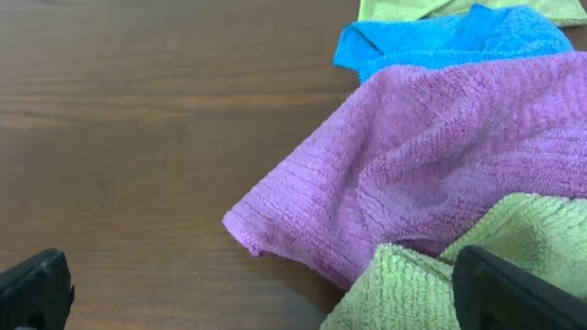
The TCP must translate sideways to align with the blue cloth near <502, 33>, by 18.3 cm to the right.
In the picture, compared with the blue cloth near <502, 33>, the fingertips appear lower.
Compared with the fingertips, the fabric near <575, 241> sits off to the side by 13.2 cm to the right.
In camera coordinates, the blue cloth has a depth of 29.4 cm.
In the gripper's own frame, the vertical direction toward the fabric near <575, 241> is down.
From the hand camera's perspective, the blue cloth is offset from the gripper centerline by 1.7 cm up.
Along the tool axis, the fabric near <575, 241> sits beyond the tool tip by 5.9 cm.
